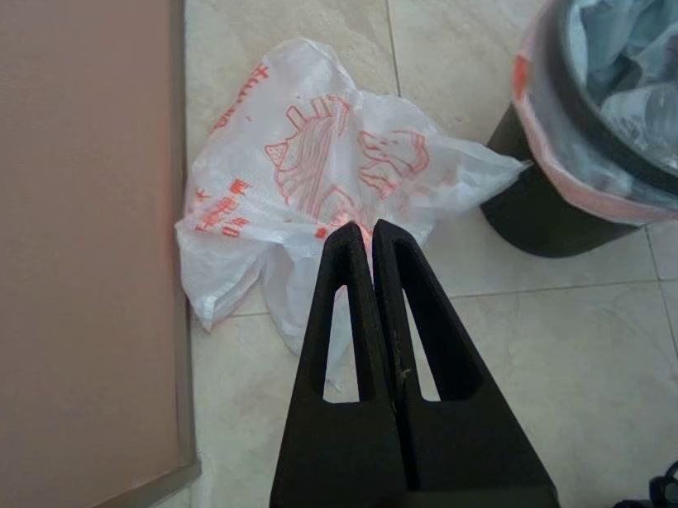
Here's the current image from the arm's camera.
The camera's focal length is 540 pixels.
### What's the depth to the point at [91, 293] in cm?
41.8 cm

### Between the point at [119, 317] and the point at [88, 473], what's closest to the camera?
The point at [88, 473]

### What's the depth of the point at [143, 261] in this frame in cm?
52.7 cm

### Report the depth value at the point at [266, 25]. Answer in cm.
81.8 cm

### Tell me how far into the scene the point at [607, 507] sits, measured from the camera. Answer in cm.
64.2 cm

